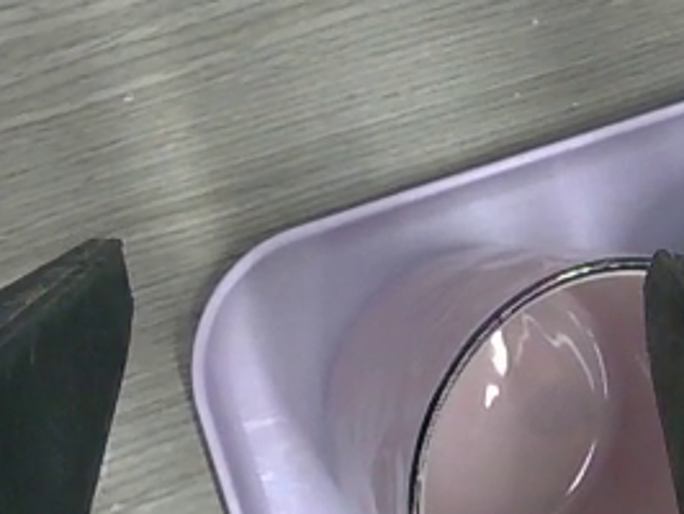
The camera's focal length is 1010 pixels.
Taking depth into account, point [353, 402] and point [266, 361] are 3.3 centimetres apart.
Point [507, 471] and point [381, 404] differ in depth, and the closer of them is point [381, 404].
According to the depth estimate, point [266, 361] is 26.0 centimetres from the camera.
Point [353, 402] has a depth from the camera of 23.6 centimetres.
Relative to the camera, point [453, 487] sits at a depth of 26.8 centimetres.
